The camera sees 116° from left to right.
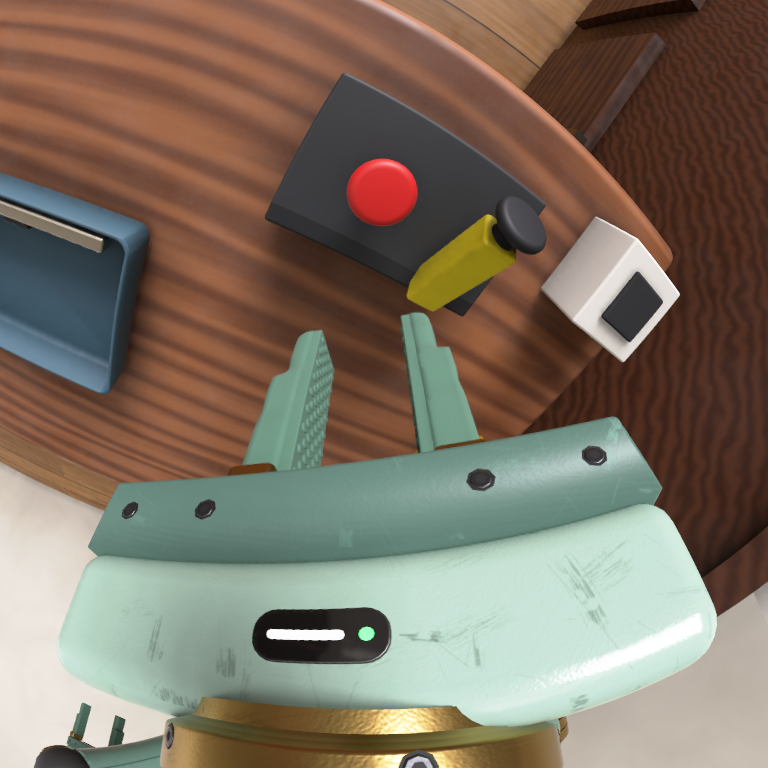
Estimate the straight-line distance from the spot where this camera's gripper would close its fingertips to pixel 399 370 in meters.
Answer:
0.140

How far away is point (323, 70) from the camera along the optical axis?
155 millimetres

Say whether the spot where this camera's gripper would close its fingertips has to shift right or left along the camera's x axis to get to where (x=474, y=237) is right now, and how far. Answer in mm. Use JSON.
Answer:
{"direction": "right", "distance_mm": 45}

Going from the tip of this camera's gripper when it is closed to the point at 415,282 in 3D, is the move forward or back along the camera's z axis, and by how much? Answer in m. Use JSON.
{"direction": "forward", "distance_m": 0.033}

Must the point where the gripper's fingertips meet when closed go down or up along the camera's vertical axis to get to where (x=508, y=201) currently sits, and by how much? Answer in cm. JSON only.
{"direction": "up", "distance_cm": 5.3}

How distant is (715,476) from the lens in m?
0.221

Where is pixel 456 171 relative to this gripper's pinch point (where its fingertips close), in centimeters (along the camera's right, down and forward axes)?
(4.1, -8.4, 0.5)

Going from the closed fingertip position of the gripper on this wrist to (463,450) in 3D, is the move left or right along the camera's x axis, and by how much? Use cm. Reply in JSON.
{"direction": "right", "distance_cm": 2.1}

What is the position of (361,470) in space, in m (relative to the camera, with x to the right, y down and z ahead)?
(-0.004, 0.015, 0.066)

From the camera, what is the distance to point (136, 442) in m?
0.312

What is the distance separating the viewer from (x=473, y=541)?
5.2 centimetres

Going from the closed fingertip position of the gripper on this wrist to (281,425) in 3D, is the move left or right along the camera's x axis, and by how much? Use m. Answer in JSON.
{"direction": "left", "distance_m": 0.021}

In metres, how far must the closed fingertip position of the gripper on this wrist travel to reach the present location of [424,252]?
0.065

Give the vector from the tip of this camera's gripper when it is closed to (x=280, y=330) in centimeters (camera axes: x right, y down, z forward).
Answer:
(-6.5, -2.1, 10.6)

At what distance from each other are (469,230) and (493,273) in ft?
0.070

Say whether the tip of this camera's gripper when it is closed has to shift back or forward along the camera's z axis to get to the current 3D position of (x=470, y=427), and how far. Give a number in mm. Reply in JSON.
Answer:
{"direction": "back", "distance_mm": 64}

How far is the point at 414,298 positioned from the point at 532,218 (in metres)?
0.073

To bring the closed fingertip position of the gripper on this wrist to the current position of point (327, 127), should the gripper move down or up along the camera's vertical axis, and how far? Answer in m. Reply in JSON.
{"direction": "up", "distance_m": 0.097}

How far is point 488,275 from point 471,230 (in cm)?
2.1

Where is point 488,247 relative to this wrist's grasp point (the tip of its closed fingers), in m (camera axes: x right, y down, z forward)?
(0.049, -0.038, -0.013)
